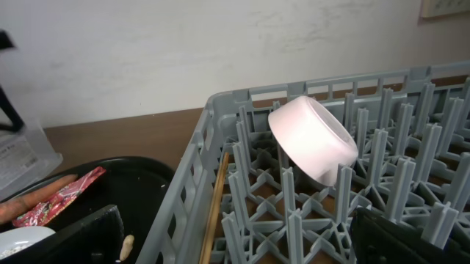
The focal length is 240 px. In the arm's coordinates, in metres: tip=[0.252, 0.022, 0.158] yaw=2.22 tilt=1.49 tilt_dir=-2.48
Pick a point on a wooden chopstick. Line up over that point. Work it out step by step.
Wooden chopstick: pixel (217, 205)
Where the gripper would land: below the picture
Offset right in the picture: about -0.047 m
Offset up in the picture: about 0.147 m
Picture right, in the arm's axes = (cos(yaw), sin(yaw)) = (cos(2.22), sin(2.22)) = (-0.605, 0.797)
Picture up, in the arm's axes = (-sin(yaw), cos(yaw)) = (-0.797, -0.605)
Move = offset right * picture right + offset up * picture up = -0.047 * (-0.605, 0.797) + 0.147 * (-0.797, -0.605) = (-0.089, -0.126) m
Goal = tip + move = (0.252, 0.022) + (-0.089, -0.126) = (0.163, -0.104) m
Distance to move = sqrt((-0.089)^2 + (-0.126)^2) = 0.154 m
Lined up already (within 0.02 m)? 0.154 >= 0.02, so no
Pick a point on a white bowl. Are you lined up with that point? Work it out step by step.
White bowl: pixel (312, 139)
Where the gripper would land: below the picture
Offset right in the picture: about 0.074 m
Offset up in the picture: about 0.154 m
Picture right, in the arm's axes = (cos(yaw), sin(yaw)) = (cos(2.22), sin(2.22)) = (-0.605, 0.797)
Picture up, in the arm's axes = (-sin(yaw), cos(yaw)) = (-0.797, -0.605)
Move = offset right * picture right + offset up * picture up = 0.074 * (-0.605, 0.797) + 0.154 * (-0.797, -0.605) = (-0.168, -0.034) m
Goal = tip + move = (0.252, 0.022) + (-0.168, -0.034) = (0.084, -0.012) m
Distance to move = sqrt((-0.168)^2 + (-0.034)^2) = 0.171 m
Lined up (within 0.02 m)? 0.171 >= 0.02, so no
